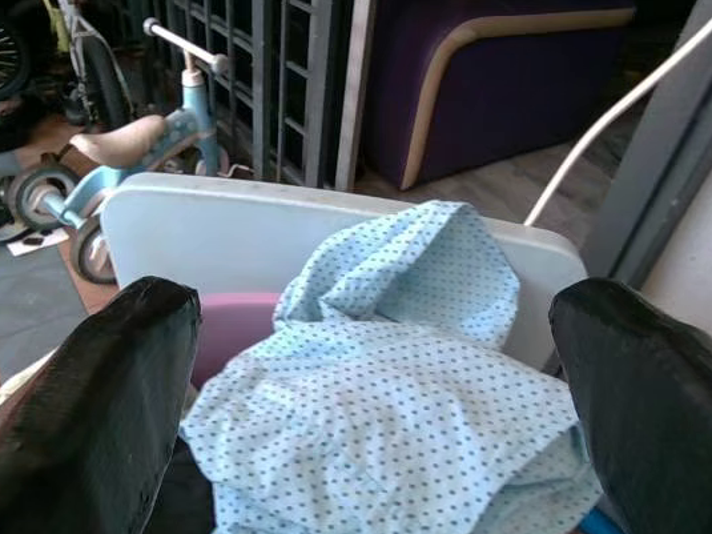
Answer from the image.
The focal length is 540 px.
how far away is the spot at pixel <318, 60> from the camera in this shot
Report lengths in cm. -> I'd say 114.2 centimeters.
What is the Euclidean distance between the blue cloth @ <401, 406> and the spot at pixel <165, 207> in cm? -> About 24.9 centimeters.
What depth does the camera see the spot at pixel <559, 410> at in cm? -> About 28.2 centimeters from the camera.
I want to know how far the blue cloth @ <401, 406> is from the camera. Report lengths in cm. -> 28.7 centimeters or so.
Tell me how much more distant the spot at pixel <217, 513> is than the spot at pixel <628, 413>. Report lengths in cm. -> Depth difference is 21.9 centimeters.
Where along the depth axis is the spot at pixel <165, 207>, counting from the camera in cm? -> 41.7 centimeters, roughly.
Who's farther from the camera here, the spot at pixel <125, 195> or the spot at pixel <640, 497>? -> The spot at pixel <125, 195> is the farther one.
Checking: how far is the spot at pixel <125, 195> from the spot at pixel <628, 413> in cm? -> Around 41.1 centimeters, point to point.
